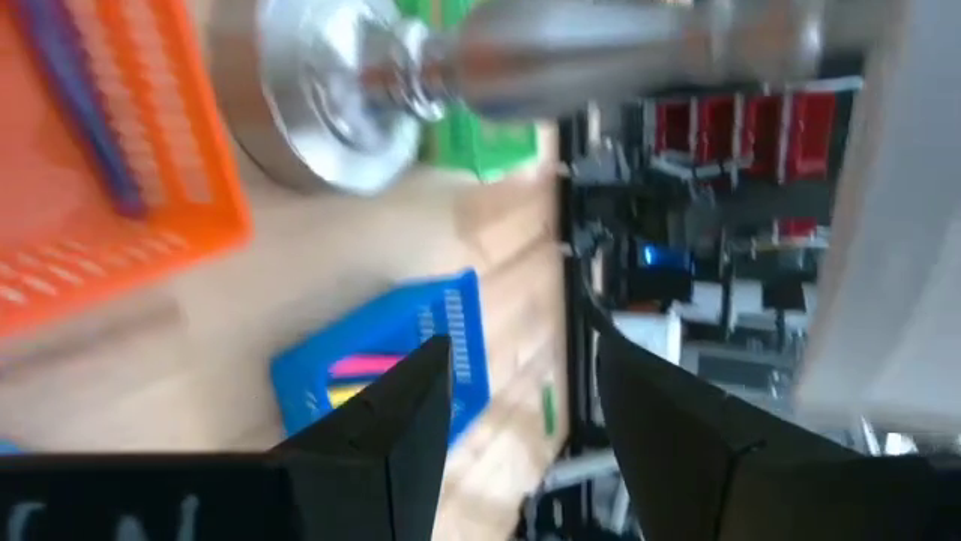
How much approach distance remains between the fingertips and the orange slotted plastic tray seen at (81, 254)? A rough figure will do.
3 inches

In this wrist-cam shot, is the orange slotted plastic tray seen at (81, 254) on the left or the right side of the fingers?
left

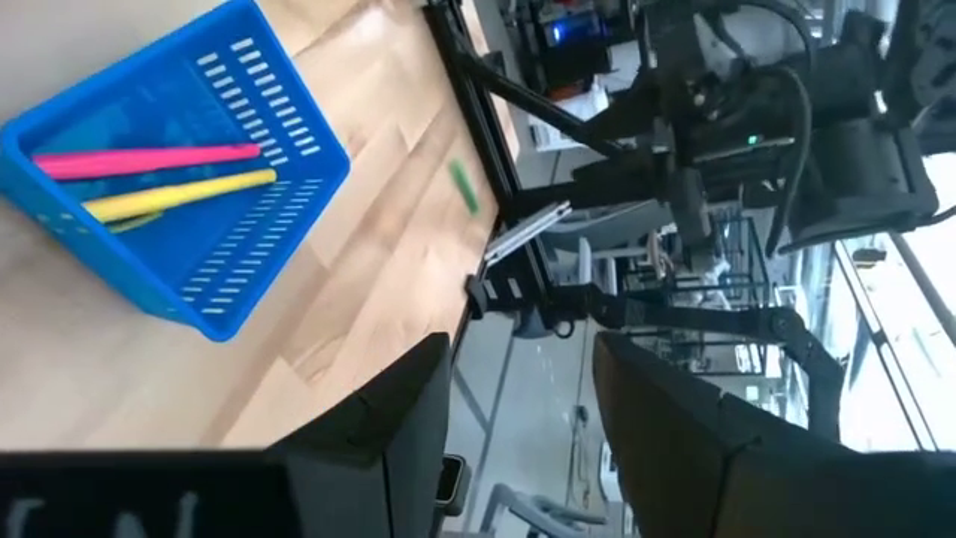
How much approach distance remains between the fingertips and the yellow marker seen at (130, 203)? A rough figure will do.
5 inches

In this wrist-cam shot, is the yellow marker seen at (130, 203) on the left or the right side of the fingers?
left

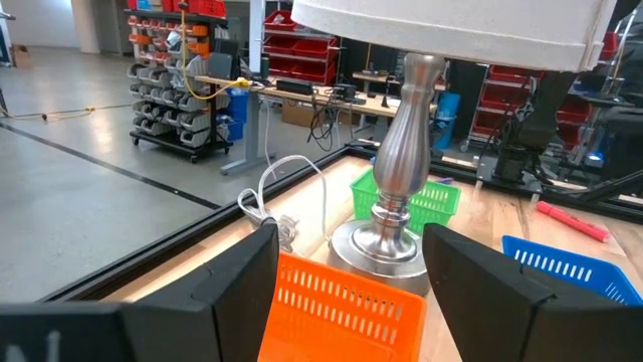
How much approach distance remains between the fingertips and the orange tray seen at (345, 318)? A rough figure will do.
6 inches

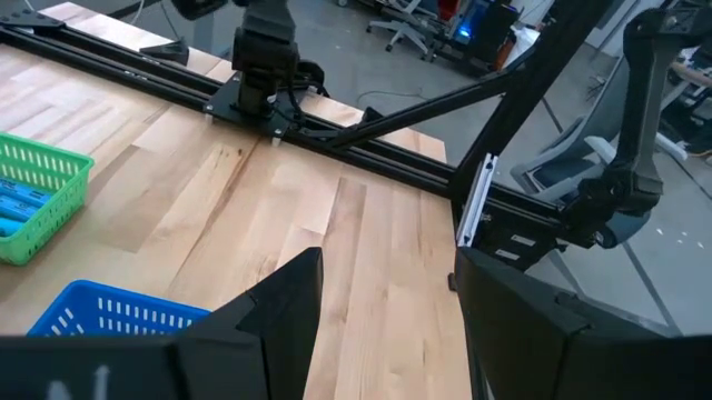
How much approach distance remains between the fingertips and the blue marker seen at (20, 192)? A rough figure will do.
10 inches

